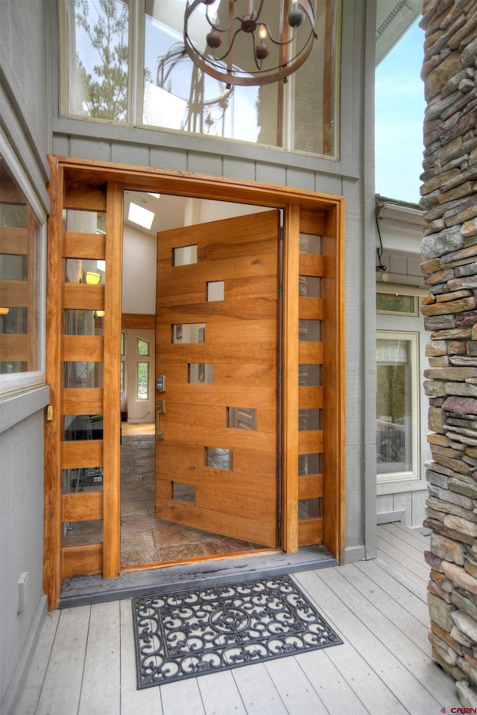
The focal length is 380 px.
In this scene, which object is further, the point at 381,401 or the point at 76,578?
the point at 381,401

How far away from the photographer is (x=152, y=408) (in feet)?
29.9

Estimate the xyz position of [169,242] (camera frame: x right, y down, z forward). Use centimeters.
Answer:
(-55, -92, 301)

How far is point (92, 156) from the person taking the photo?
210cm

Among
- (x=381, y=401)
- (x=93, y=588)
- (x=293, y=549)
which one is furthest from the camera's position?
(x=381, y=401)

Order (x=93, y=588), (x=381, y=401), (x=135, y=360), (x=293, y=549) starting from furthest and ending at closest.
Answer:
1. (x=135, y=360)
2. (x=381, y=401)
3. (x=293, y=549)
4. (x=93, y=588)

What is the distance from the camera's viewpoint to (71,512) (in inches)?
84.1

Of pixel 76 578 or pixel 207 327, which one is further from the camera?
pixel 207 327

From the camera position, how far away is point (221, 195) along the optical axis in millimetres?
2391

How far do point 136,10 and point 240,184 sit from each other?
3.75 feet

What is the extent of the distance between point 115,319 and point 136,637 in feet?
5.28

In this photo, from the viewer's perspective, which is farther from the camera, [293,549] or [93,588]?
[293,549]

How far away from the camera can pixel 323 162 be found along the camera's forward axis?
2.46 meters

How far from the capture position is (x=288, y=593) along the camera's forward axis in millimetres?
2107

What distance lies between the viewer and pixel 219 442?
2754 mm

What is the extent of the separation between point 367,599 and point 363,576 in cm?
24

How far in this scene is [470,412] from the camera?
58.0 inches

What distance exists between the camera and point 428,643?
1743 millimetres

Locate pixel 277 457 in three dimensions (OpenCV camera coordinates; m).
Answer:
(0.26, 0.68, 2.55)

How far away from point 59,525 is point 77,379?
0.80m

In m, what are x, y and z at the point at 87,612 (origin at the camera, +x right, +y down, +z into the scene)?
(-0.78, 1.32, 1.95)

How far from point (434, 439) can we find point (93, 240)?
207 cm

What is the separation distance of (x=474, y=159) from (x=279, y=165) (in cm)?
121
